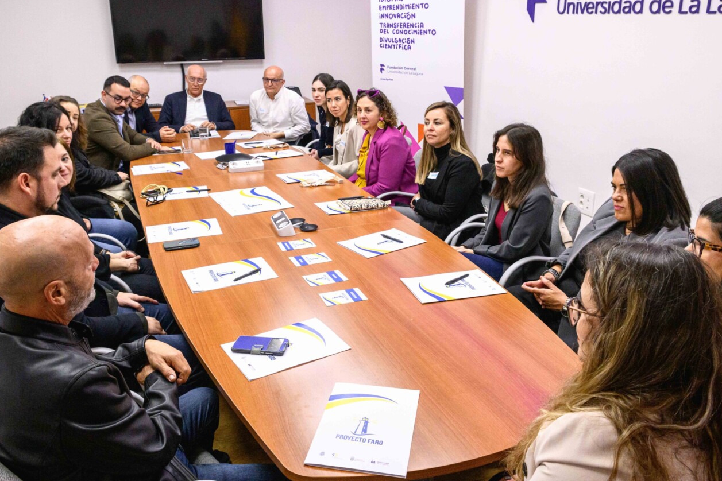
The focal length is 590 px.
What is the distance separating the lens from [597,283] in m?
1.13

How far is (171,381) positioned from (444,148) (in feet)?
7.88

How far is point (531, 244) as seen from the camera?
2958 mm

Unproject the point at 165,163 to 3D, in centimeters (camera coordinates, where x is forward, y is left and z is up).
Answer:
(445, 146, 57)

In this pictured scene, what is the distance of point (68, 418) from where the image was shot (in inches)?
50.7

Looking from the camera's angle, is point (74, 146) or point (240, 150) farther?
point (240, 150)

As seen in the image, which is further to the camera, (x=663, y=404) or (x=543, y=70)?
(x=543, y=70)

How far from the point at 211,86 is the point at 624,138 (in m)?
4.96

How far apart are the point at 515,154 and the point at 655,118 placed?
1.21 m

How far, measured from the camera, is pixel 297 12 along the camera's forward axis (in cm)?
725

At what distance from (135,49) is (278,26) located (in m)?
1.69

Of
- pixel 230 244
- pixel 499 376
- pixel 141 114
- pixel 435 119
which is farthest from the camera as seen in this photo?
pixel 141 114

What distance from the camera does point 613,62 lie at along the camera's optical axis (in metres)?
3.84

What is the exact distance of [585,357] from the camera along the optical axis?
117 cm

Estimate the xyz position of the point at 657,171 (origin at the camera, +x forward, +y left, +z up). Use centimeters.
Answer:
(239, -122, 28)

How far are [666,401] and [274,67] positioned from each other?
554cm

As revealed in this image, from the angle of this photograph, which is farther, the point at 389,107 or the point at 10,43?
the point at 10,43

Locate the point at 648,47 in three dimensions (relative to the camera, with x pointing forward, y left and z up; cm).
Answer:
(357, -178, 119)

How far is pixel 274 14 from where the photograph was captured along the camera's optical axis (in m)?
7.16

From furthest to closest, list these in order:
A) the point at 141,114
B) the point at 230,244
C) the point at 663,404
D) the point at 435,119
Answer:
the point at 141,114, the point at 435,119, the point at 230,244, the point at 663,404

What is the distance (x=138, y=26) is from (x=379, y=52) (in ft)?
8.88

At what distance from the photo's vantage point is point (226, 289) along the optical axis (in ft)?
7.56

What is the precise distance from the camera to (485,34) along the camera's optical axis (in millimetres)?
5219
